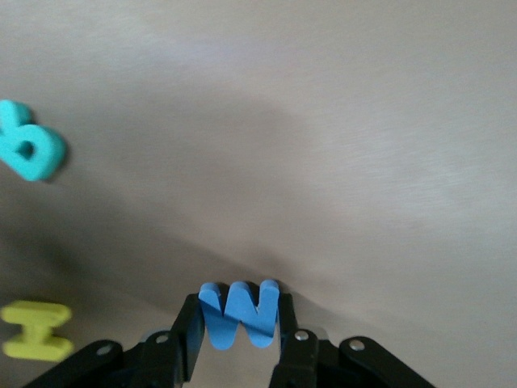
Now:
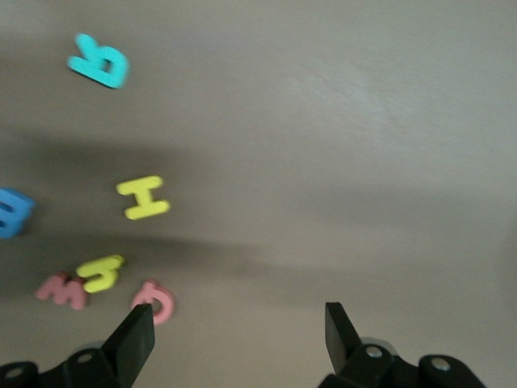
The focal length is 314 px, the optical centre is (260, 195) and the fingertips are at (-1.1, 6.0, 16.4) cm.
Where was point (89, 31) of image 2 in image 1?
[17, 96]
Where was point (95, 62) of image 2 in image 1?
[12, 142]
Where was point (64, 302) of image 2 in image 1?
out of view
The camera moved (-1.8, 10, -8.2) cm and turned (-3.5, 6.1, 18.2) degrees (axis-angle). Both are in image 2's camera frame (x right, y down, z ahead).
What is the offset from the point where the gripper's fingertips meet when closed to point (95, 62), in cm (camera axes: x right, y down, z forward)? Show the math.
Match in image 1: (12, 142)
Lens distortion: small
Corrected for the turn = (12, 142) rotated by (3.5, -6.1, -18.2) degrees = (-57, 211)
Disparity in x = -57 - 95 = -152 px
Pixels from centre = -57 - 260 = -317 px
Depth = (focal length · move right - pixels from centre · move ahead) / disparity = (314 · (-1.8) - (-317) · (-8.2)) / (-152) = (-565.2 - 2599.4) / (-152) = -3164.6 / (-152) = 20.8 cm
Right of the camera ≈ -11.1 cm
Down from the camera ≈ -8.9 cm
From the fingertips = (right, down, depth) - fingertips = (-11.1, -8.9, 20.8) - (-1.1, 6.0, 16.4) = (-10.0, -14.9, 4.4) cm
Would closing now pinch that exact spot? no
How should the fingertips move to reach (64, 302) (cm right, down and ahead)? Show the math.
Match in image 1: out of view, so can't triangulate
Depth ≈ 24.9 cm
Right of the camera ≈ -15.8 cm
Down from the camera ≈ 8.6 cm
From the fingertips = (right, down, depth) - fingertips = (-15.8, 8.6, 24.9) - (-1.1, 6.0, 16.4) = (-14.7, 2.6, 8.5) cm
Would closing now pinch that exact spot? no
